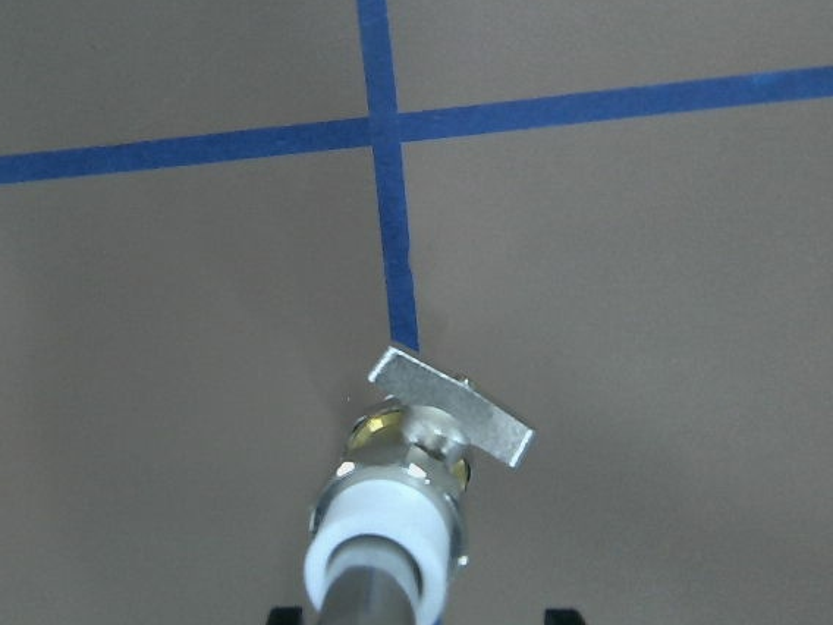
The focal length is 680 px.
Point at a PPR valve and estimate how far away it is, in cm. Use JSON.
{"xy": [387, 549], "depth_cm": 16.3}
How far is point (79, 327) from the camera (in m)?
0.250
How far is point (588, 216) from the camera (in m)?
0.231
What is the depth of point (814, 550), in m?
0.244
